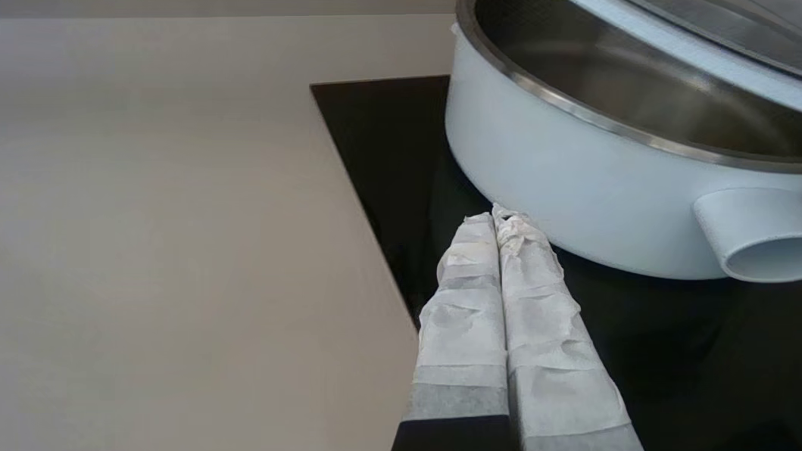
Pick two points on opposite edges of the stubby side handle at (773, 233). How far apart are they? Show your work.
Real size ≈ 5.4 cm
Opposite edges: (773, 189), (773, 282)
Size in pixels = 282 - 189 = 93 px
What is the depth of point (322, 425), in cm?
24.9
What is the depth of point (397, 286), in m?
0.315
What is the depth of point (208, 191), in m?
0.351
